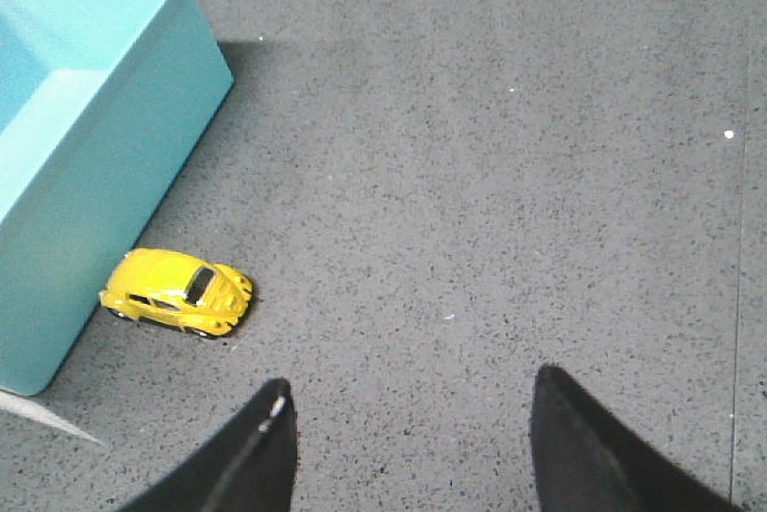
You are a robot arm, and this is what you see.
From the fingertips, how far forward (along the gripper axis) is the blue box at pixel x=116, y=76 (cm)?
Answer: 34.2 centimetres
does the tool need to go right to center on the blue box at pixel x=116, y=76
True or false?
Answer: false
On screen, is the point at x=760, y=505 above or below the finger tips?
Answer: below
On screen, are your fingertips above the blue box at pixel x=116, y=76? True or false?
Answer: false
